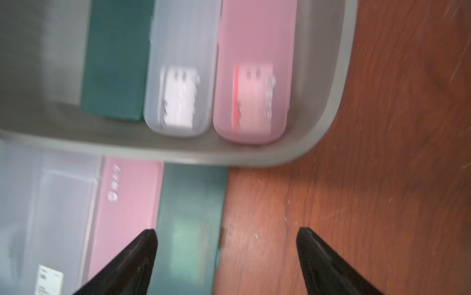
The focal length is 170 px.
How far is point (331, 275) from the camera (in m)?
0.069
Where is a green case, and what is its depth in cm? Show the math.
Position in the image: (113, 90)
Endpoints: (86, 54), (147, 60)
Size in pixels = √((147 − 86)² + (60 − 54)²) = 61 px
Actual size ≈ 7.0 cm
Distance = focal length × actual size / size in pixels = 170 × 7.0 / 61 = 19.5 cm
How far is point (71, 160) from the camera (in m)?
0.197
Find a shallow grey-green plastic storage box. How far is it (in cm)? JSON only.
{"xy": [43, 28], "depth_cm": 21.4}
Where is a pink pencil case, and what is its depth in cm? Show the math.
Position in the image: (257, 25)
Endpoints: (217, 67), (291, 73)
Size in pixels = √((291 − 217)² + (73 − 67)²) = 74 px
Actual size ≈ 7.3 cm
Distance = focal length × actual size / size in pixels = 170 × 7.3 / 74 = 16.8 cm
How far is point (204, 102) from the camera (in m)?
0.172
